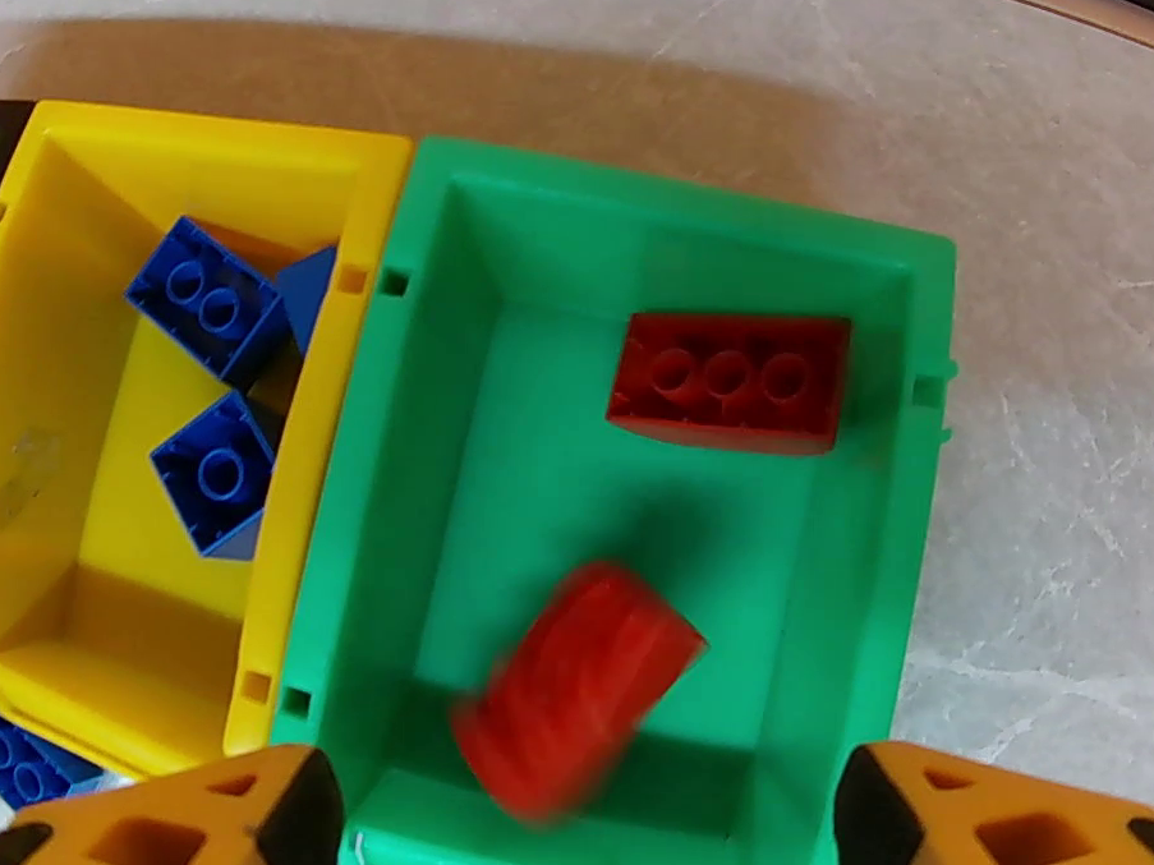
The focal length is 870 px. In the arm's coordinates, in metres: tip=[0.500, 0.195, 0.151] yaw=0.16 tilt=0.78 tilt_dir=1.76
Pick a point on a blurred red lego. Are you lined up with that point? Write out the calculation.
Blurred red lego: pixel (578, 688)
Where the gripper would land if it went straight down: (588, 684)
Error right in the picture ≈ -0.002 m
Error up in the picture ≈ -0.001 m
Picture right, in the arm's axes = (cos(yaw), sin(yaw)) = (cos(0.16), sin(0.16)) = (0.987, 0.159)
Picture up, in the arm's axes = (-sin(yaw), cos(yaw)) = (-0.159, 0.987)
Move = error right * picture right + error up * picture up = -0.002 * (0.987, 0.159) + (-0.001) * (-0.159, 0.987) = (-0.002, -0.001) m
New position = tip + move = (0.500, 0.195) + (-0.002, -0.001) = (0.498, 0.194) m
Length of the move = sqrt((-0.002)^2 + (-0.001)^2) = 0.002 m
Lined up (within 0.02 m)? 0.002 < 0.02, so yes
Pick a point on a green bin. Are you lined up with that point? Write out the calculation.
Green bin: pixel (878, 431)
Where the gripper would land if it went straight down: (588, 684)
Error right in the picture ≈ 0.062 m
Error up in the picture ≈ 0.052 m
Picture right, in the arm's axes = (cos(yaw), sin(yaw)) = (cos(0.16), sin(0.16)) = (0.987, 0.159)
Picture up, in the arm's axes = (-sin(yaw), cos(yaw)) = (-0.159, 0.987)
Move = error right * picture right + error up * picture up = 0.062 * (0.987, 0.159) + 0.052 * (-0.159, 0.987) = (0.053, 0.061) m
New position = tip + move = (0.500, 0.195) + (0.053, 0.061) = (0.553, 0.256) m
Length of the move = sqrt(0.053^2 + 0.061^2) = 0.081 m
Lined up (within 0.02 m)? 0.081 >= 0.02, so no
